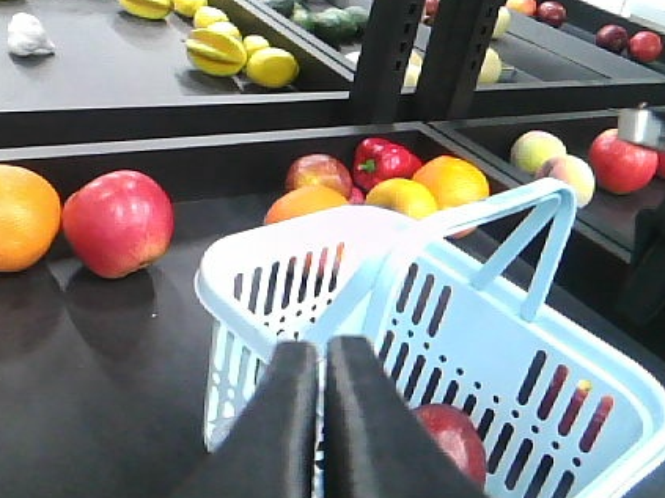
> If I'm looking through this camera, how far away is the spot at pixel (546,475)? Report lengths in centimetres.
57.2 cm.
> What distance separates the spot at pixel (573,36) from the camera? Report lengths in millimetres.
1857 mm.
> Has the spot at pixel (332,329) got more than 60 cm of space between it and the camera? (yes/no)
No.
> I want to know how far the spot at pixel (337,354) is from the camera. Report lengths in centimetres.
11.4 cm.
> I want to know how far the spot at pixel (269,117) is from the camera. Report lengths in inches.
39.4 in.
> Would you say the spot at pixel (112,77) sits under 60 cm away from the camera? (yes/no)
No.
